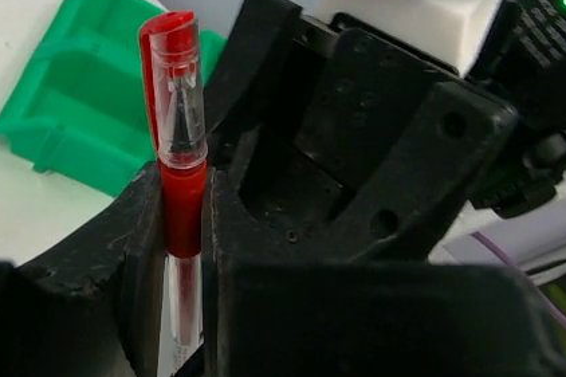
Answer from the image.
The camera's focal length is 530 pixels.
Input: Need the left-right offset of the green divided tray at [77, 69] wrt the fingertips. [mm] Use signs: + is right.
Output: -135
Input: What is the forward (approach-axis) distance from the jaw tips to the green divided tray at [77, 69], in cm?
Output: 31.7
